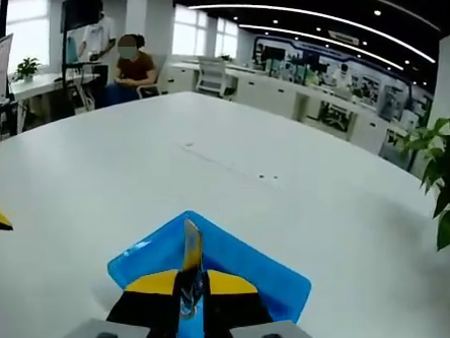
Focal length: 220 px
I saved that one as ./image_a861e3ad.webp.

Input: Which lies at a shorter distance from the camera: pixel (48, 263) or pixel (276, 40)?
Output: Pixel (48, 263), it seems.
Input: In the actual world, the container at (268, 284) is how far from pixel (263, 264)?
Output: ~3 cm
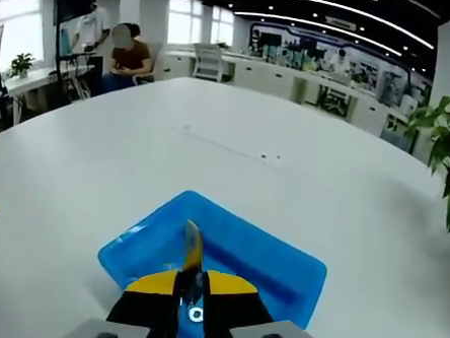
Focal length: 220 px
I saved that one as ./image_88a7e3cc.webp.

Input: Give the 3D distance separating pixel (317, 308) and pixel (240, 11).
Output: That's roughly 653 cm.
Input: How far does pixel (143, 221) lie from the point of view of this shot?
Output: Roughly 19 cm.
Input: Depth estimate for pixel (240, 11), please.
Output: 485 cm.
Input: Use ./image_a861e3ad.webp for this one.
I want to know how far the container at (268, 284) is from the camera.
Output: 21 cm or so.
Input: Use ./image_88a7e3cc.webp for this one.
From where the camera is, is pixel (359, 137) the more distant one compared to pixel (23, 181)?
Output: Yes.
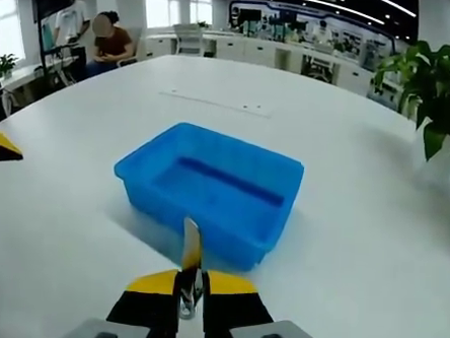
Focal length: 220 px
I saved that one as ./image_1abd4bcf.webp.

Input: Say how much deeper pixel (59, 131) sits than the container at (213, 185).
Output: 9 cm farther.
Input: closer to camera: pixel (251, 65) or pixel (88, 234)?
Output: Pixel (88, 234) is closest.
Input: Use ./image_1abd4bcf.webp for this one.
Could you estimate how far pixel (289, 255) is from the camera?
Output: It's 20 cm away.
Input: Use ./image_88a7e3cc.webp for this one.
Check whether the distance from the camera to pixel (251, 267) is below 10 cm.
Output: No.
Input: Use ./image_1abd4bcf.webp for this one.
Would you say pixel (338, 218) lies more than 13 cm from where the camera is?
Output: Yes.
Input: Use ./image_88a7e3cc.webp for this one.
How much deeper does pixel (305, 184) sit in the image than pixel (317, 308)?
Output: by 19 cm
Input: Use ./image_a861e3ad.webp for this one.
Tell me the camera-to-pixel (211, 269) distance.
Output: Around 24 cm.
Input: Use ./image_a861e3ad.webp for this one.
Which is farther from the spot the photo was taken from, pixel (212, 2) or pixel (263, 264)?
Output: Looks like pixel (212, 2).
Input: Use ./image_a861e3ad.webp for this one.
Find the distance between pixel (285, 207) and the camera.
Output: I'd say 38 cm.
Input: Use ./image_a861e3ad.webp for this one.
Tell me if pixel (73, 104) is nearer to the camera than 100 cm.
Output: No.
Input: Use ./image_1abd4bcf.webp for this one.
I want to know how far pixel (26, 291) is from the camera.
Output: Roughly 11 cm.
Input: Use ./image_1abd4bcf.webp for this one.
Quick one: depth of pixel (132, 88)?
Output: I'd estimate 55 cm.
